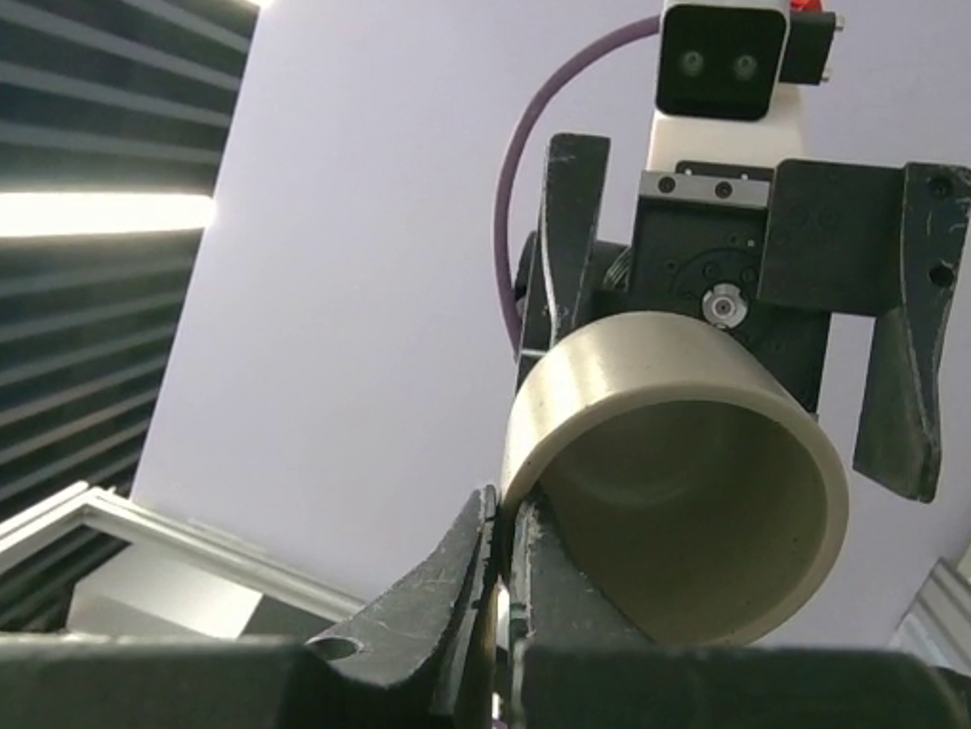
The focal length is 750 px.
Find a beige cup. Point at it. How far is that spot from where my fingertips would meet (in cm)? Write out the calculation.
Where the fingertips would meet: at (511, 505), depth ≈ 14.9 cm
Beige cup: at (699, 493), depth ≈ 17.9 cm
Ahead = object depth − fingertip depth = 17.9 − 14.9 = 3.0 cm
Right of the fingertips ≈ 4.4 cm
Down from the fingertips ≈ 0.1 cm
Total distance = √(ahead² + right² + down²) = √(3.0² + 4.4² + 0.1²) = 5.3 cm
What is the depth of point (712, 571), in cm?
16.4
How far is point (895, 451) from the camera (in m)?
0.20
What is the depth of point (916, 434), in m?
0.19
